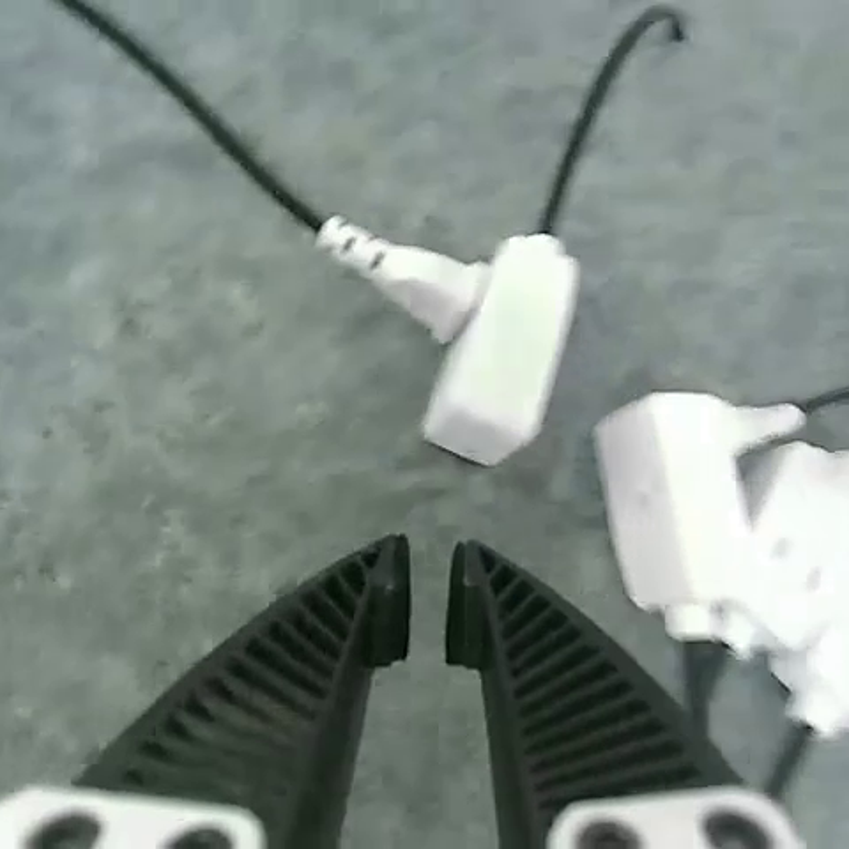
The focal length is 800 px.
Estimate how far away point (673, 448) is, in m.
0.188
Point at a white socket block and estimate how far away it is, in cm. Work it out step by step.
Pixel: (492, 393)
Endpoints: (470, 459), (545, 236)
Span in the image = √((545 - 470)² + (459 - 236)²) = 235 px
Actual span ≈ 5.4 cm
Distance from the camera = focal length × actual span / span in the image = 800 × 5.4 / 235 = 18.4 cm
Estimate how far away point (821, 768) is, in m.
0.209
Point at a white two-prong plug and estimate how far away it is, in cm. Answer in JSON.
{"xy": [508, 305], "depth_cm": 17.4}
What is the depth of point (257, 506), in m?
0.175
